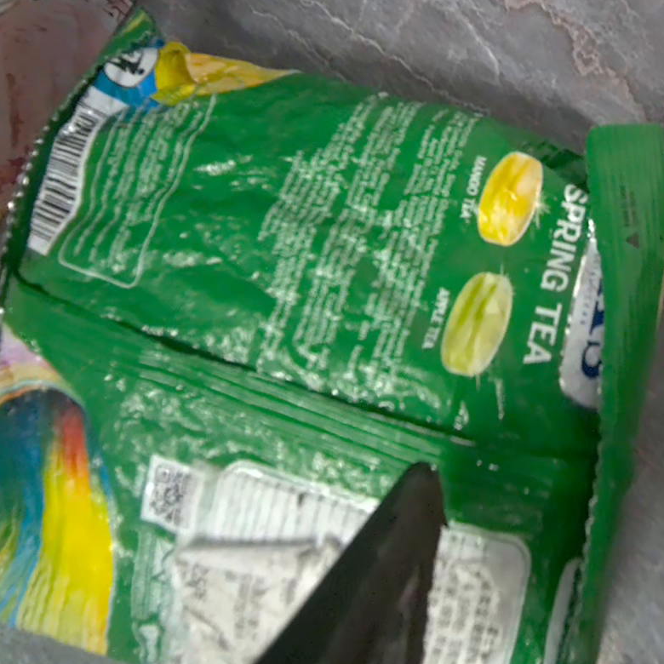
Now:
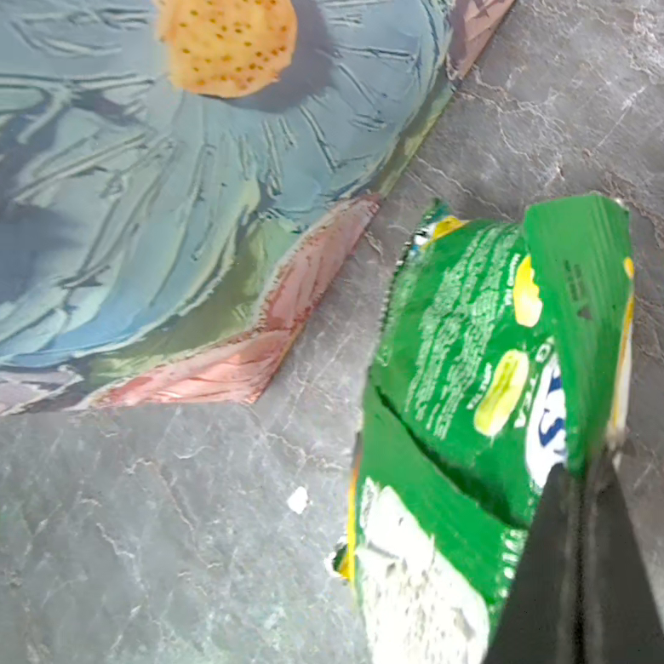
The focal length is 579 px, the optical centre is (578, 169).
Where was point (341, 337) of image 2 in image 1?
hidden
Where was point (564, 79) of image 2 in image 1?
out of view
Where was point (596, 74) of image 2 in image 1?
out of view
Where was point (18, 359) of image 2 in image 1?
out of view
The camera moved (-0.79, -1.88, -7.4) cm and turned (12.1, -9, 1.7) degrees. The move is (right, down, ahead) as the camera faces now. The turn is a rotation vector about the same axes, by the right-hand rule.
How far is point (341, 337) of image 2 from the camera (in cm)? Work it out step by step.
Same point in image 1: hidden, so can't triangulate
Estimated depth ≈ 24.3 cm
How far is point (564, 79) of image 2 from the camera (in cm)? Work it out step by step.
Same point in image 1: out of view, so can't triangulate
Estimated depth ≈ 23.9 cm
